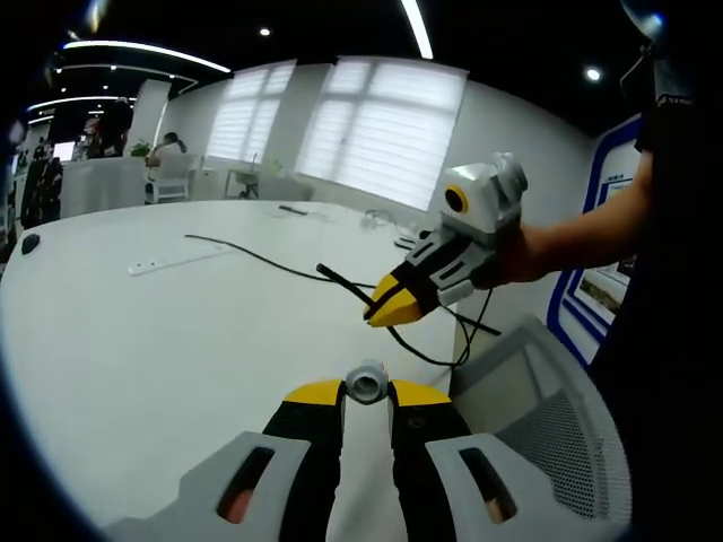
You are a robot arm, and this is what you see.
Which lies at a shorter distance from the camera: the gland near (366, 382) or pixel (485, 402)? The gland near (366, 382)
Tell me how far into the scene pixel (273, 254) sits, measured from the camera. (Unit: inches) 24.6 inches
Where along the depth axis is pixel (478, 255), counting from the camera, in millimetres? 204 millimetres
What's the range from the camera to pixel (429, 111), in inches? 83.2 inches
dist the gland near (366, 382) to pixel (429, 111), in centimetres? 279.7 centimetres
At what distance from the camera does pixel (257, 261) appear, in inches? 21.9 inches
